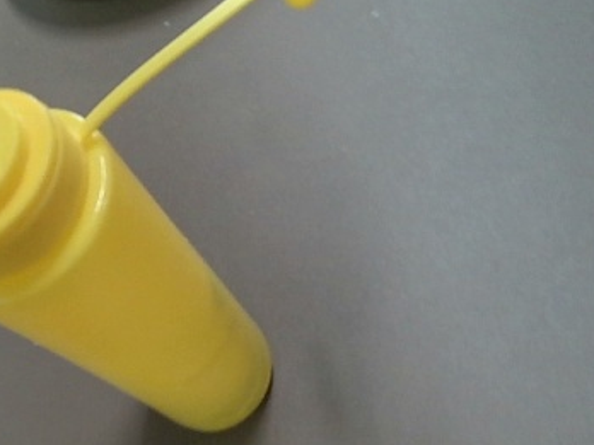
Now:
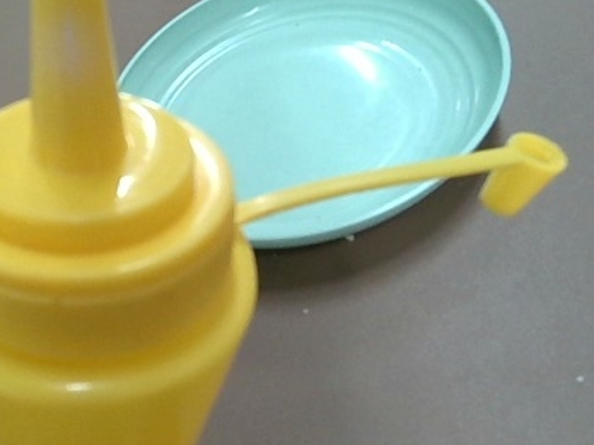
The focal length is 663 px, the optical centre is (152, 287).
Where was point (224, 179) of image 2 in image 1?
moved
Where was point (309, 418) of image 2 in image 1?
[174, 98]
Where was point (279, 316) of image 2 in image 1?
[144, 33]
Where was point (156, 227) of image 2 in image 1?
moved
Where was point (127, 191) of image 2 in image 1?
moved
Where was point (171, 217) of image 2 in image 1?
moved
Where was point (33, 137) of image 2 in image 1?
moved
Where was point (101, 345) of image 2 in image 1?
moved
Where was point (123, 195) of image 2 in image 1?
moved
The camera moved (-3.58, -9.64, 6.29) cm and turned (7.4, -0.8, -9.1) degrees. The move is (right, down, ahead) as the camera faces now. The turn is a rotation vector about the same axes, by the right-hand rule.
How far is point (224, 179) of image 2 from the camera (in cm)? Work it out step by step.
Same point in image 1: it moved, so can't triangulate
Depth ≈ 7.9 cm
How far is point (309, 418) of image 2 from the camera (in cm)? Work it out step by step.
Same point in image 1: (174, 98)
Lens distortion: small
Corrected for the turn = (174, 98) rotated by (-7.4, 0.8, 9.1) degrees = (205, 194)
Shift in y = 194 - 418 = -224 px
Pixels from centre = 194 - 287 = -93 px
Depth = (focal length · move down - pixels from centre · move ahead) / shift = (663 · (-9.64) - (-93) · 6.29) / (-224) = (-6391.32 - (-584.97)) / (-224) = -5806.35 / (-224) = 25.9 cm
